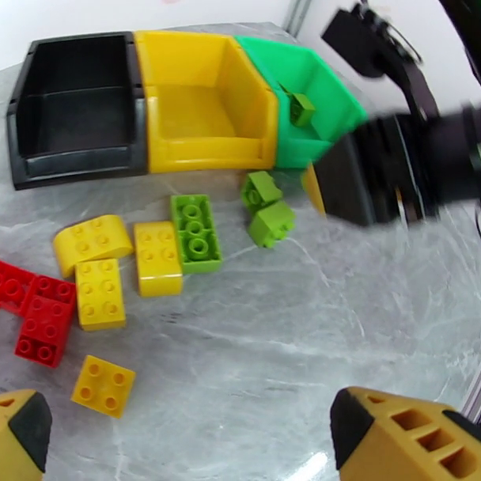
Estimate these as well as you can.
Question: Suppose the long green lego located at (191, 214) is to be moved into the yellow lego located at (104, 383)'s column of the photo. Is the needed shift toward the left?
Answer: Yes

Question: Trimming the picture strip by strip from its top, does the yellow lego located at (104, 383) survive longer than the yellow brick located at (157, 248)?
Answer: Yes

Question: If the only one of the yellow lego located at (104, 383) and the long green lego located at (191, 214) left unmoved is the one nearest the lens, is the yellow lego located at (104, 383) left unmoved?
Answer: Yes

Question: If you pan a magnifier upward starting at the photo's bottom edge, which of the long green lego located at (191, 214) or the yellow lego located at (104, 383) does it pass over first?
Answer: The yellow lego

